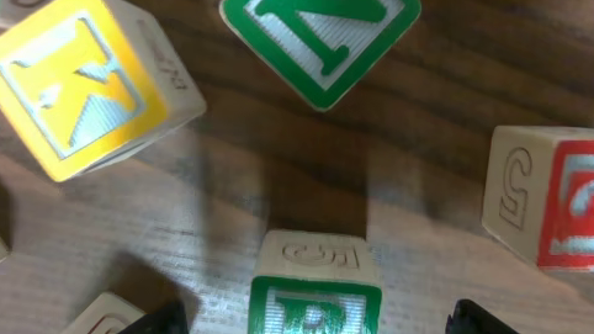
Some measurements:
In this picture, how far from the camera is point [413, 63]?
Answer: 10.9 centimetres
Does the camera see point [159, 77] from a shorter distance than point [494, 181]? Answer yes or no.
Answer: yes
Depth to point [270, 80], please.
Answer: 11.1 centimetres
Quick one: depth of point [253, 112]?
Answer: 11.3 centimetres
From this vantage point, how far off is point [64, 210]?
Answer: 12.0 centimetres
